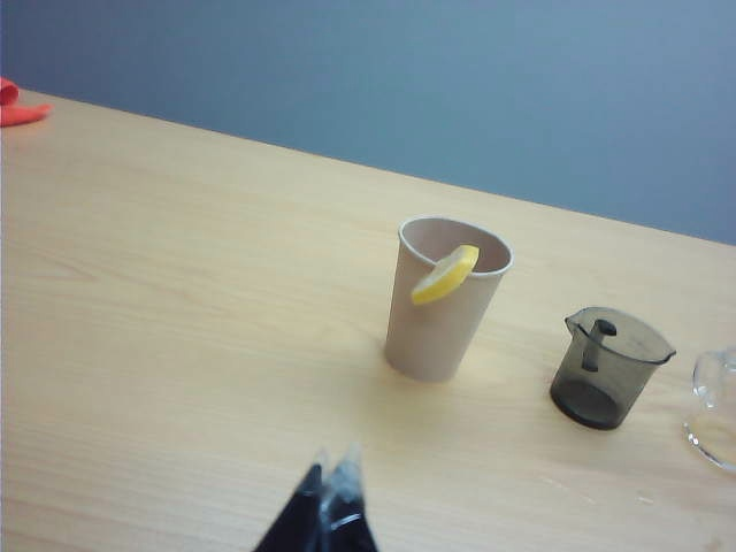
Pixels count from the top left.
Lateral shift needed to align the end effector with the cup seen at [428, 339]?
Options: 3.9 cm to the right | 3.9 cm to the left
3.9 cm to the right
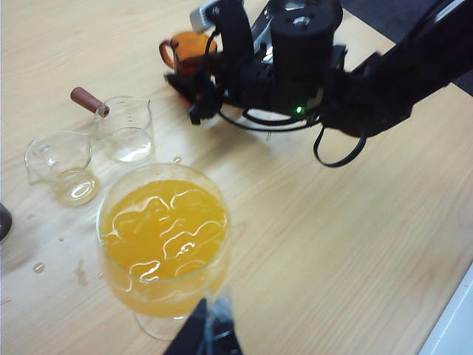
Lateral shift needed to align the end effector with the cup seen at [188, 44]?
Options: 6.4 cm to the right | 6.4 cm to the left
6.4 cm to the left
